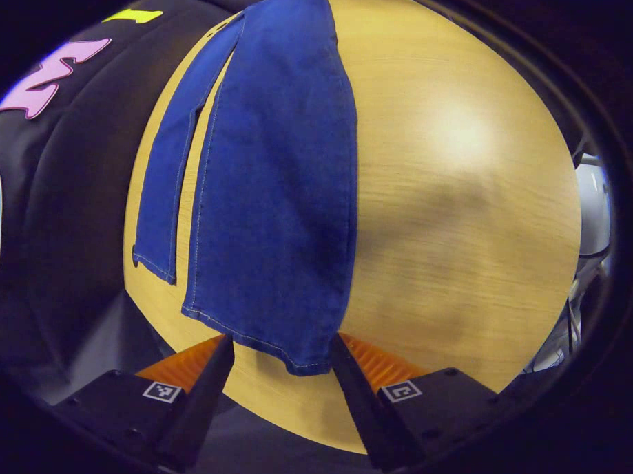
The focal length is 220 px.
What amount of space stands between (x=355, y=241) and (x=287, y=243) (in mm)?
46

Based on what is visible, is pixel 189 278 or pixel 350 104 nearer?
pixel 350 104

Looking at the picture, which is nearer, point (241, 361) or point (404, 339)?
point (404, 339)

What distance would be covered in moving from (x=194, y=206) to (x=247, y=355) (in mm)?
175

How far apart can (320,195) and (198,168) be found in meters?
0.150

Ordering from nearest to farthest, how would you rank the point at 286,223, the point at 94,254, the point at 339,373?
the point at 339,373, the point at 286,223, the point at 94,254

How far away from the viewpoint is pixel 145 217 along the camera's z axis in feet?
0.910

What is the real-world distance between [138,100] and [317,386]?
691 millimetres

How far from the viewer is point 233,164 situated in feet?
0.566

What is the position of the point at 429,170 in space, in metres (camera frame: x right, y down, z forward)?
(0.066, -0.043, 0.110)

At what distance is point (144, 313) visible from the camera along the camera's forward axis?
305 mm

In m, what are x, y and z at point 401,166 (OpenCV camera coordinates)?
(0.051, -0.046, 0.117)

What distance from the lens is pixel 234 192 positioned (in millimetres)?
172

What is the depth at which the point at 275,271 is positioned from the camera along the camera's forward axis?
153 mm

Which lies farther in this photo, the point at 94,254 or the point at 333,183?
the point at 94,254

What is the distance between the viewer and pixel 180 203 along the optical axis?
220mm

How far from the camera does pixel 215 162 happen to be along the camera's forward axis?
0.598 feet

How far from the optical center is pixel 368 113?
123 mm

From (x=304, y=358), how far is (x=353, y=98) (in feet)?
0.700

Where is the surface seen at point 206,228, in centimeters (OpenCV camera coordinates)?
(-10.1, -1.0, 18.7)

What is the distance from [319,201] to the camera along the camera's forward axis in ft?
0.446

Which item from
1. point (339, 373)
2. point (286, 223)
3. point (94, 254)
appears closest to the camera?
point (339, 373)

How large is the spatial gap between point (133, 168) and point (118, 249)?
217 mm
